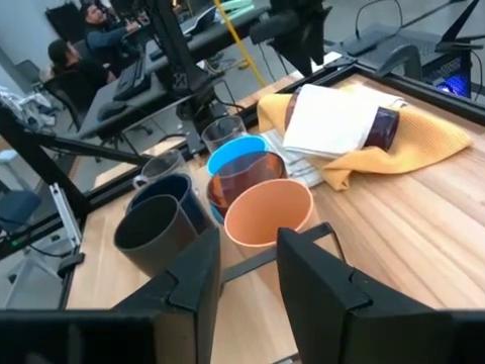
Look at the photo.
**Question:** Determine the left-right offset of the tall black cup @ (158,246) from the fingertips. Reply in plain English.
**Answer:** Lining my fingers up with the tall black cup @ (158,246) takes a sideways move of 6.9 centimeters left.

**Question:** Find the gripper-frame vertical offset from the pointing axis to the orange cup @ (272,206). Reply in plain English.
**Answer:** The up/down move of the end effector in its own frame that lines it up with the orange cup @ (272,206) is 7.1 centimeters down.

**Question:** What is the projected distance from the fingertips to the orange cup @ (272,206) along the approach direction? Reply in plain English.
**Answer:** Only counting the approach direction, the orange cup @ (272,206) is forward of the fingertip plane by 18.2 centimeters.

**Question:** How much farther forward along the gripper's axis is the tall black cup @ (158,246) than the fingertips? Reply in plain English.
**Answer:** The tall black cup @ (158,246) lies ahead of the gripper tips, along the gripper axis, by 17.1 centimeters.

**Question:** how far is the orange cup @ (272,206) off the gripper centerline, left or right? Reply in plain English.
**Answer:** The lateral offset of the orange cup @ (272,206) from the gripper fingertips is 3.8 centimeters right.

